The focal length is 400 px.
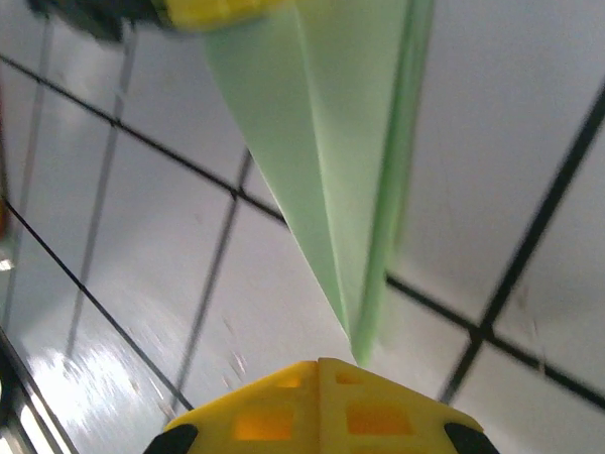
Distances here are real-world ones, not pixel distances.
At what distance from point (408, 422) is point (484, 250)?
0.06 meters

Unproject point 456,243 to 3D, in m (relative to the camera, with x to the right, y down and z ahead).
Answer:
(0.042, 0.005, 0.108)

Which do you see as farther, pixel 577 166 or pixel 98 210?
pixel 98 210

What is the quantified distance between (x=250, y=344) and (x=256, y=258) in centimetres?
3.4

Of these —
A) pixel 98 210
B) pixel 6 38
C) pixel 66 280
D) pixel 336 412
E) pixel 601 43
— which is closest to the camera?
pixel 336 412

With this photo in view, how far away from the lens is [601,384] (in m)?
0.09

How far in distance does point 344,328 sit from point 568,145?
0.08 meters

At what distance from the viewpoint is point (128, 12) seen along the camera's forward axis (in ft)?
0.41

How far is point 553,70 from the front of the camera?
3.71 inches

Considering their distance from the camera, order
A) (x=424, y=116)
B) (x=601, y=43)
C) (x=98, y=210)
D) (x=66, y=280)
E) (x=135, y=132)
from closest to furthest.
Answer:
(x=601, y=43), (x=424, y=116), (x=135, y=132), (x=98, y=210), (x=66, y=280)

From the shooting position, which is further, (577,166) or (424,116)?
(424,116)

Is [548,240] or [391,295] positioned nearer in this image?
[548,240]

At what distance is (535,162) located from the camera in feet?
0.32

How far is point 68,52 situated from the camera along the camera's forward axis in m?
0.24

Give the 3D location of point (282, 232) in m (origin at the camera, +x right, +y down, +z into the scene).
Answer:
(-0.007, 0.002, 0.145)

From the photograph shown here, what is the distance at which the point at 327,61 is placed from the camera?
0.13 meters

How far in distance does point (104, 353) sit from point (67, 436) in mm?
81

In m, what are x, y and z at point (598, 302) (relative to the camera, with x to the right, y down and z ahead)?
(0.068, 0.017, 0.089)

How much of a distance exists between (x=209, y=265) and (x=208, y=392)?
0.06 meters

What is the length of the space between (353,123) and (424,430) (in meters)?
0.09

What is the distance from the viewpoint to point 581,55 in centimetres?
9.1

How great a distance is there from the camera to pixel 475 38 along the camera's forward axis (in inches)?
4.12

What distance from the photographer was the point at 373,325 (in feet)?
0.40
